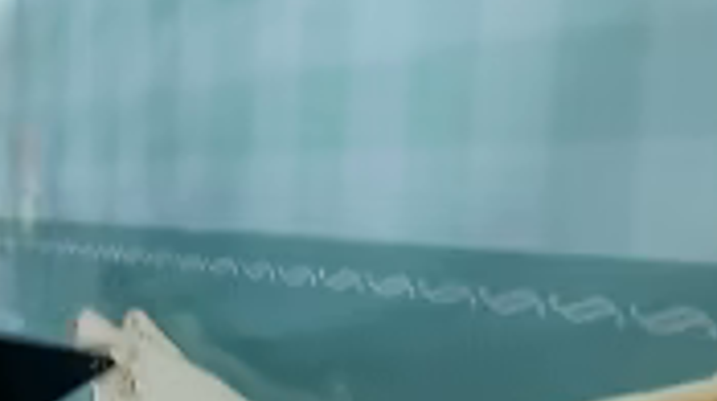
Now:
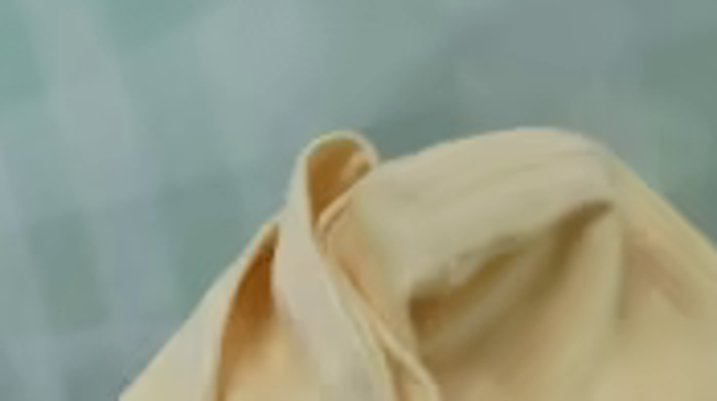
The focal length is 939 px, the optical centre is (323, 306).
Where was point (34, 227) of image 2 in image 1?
[559, 43]
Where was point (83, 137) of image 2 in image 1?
out of view
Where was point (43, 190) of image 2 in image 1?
[590, 6]
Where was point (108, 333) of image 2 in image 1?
[615, 154]
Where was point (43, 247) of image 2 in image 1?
[562, 63]
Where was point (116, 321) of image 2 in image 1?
[634, 142]
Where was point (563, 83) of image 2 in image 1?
out of view
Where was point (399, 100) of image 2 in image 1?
out of view
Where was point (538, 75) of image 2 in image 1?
out of view
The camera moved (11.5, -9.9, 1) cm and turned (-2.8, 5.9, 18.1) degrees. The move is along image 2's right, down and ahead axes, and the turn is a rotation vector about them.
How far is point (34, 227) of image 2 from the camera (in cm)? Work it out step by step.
In image 1: (559, 43)
Lens distortion: small
Without the rotation = (559, 43) rotated by (2.8, -5.9, -18.1) degrees = (363, -48)
Parallax in x = 363 - 34 = 329 px
Pixels from centre = 363 - 323 = 40 px
Depth = (focal length · move right - pixels from centre · move ahead) / parallax = (939 · 11.5 - 40 · 1) / 329 = (10798.5 - 40) / 329 = 10758.5 / 329 = 32.7 cm
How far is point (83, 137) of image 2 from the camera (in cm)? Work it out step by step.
In image 1: out of view, so can't triangulate
Depth by eye ≈ 29.4 cm
